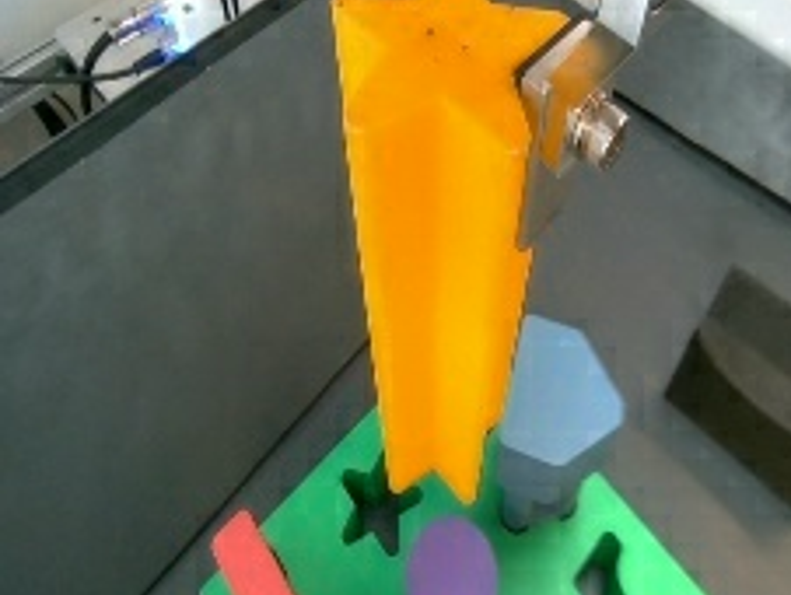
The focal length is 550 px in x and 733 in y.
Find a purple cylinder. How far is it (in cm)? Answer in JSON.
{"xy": [453, 568], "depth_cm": 29.5}
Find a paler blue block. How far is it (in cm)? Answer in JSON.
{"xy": [561, 414], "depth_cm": 28.2}
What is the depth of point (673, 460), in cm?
42.8
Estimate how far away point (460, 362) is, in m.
0.178
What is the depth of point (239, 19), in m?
0.443
